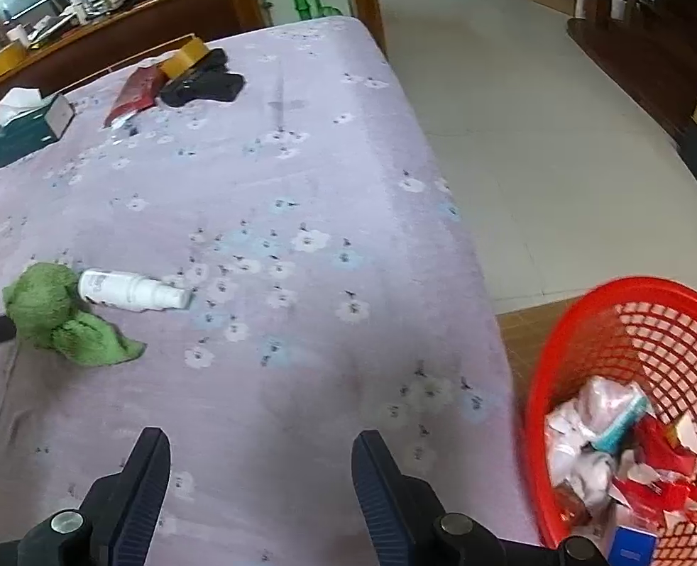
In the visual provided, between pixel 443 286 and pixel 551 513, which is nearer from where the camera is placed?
pixel 551 513

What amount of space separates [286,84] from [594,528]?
1.825 feet

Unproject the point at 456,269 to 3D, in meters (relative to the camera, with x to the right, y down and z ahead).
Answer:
(0.074, -0.010, 0.294)

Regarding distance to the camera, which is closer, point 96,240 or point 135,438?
point 135,438

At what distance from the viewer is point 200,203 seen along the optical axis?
378 mm

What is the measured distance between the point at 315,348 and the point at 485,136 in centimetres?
160.8

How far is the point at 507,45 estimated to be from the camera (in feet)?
7.13

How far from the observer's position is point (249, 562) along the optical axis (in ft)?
0.63

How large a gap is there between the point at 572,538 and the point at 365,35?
0.66 m

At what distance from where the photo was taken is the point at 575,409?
10.48 inches

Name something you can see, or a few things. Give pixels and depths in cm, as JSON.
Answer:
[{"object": "green cloth", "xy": [55, 311], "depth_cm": 27.1}]

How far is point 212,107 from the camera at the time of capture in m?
0.49

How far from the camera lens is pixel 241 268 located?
0.32 metres

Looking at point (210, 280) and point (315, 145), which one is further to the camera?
point (315, 145)

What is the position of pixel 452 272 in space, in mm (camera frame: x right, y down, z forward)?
(72, -8, 293)

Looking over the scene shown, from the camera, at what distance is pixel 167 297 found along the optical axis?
291 mm

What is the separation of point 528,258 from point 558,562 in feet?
4.26

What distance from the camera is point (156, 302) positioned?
0.29 meters
